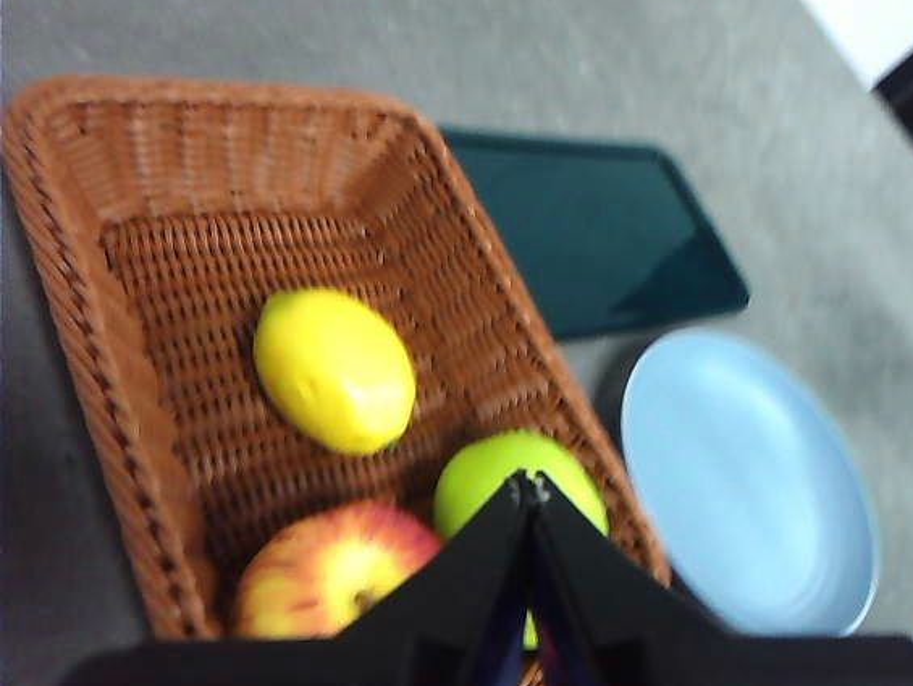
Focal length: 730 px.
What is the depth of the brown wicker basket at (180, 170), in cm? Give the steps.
Physical span ≈ 19.7 cm
Edges: (86, 417), (519, 278)
Apparent span = √((519 − 86)² + (417 − 278)²) = 455 px
Depth = focal length × physical span ÷ apparent span = 730 × 19.7 ÷ 455 = 31.6 cm
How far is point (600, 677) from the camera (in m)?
0.073
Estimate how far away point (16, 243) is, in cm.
31.4
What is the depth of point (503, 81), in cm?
55.4
